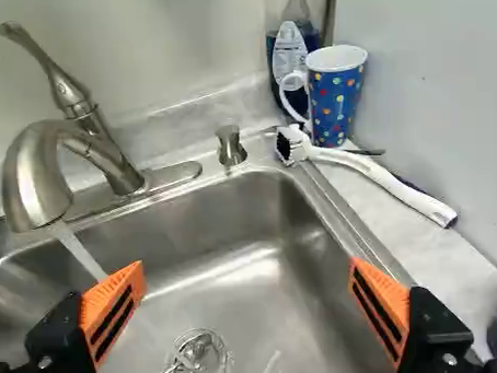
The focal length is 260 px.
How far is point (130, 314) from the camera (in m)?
0.16
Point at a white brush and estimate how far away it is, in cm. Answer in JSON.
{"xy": [377, 172], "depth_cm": 38.3}
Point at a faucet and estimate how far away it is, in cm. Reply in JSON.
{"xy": [37, 179], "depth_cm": 20.4}
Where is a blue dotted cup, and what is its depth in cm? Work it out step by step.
Position in the image: (335, 103)
Edge pixels: (281, 84), (357, 100)
Size in the image = √((357 - 281)² + (100 - 84)²) = 78 px
Real size ≈ 12.3 cm
Depth = focal length × real size / size in the image = 260 × 12.3 / 78 = 41.0 cm
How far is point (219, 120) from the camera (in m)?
0.52
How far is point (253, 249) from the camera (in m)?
0.56
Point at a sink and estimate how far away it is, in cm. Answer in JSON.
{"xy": [266, 251], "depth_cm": 55.4}
